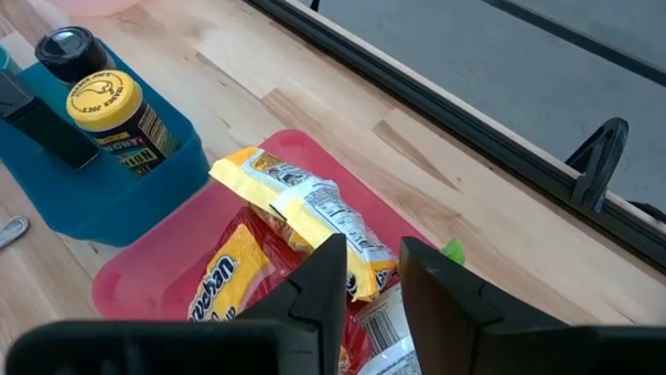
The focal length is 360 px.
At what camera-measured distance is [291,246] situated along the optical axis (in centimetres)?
21.3

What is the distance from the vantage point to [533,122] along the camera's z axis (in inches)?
54.53

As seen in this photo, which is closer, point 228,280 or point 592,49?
point 228,280

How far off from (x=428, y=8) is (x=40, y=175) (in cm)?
182.1

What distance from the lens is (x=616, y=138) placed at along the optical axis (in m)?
0.289

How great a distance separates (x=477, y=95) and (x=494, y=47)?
308 millimetres

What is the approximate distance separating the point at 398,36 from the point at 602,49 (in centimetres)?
90.3

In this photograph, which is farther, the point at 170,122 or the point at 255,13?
the point at 255,13

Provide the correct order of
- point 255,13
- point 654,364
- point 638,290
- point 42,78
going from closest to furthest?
1. point 654,364
2. point 638,290
3. point 42,78
4. point 255,13

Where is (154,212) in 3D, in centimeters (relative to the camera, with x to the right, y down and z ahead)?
(-15.5, 2.2, 31.5)

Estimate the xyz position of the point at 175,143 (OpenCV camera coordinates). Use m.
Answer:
(-0.140, -0.039, 0.323)

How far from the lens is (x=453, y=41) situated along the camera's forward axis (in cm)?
162.5

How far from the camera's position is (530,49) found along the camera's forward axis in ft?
5.171

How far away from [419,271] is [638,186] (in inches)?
61.78

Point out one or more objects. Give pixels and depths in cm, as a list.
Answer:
- yellow packet [308, 204]: 19.8 cm
- yellow-capped bottle [109, 110]: 25.1 cm

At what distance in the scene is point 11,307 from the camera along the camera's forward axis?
0.304 meters

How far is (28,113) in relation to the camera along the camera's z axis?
0.977ft

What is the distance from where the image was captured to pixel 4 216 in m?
0.345
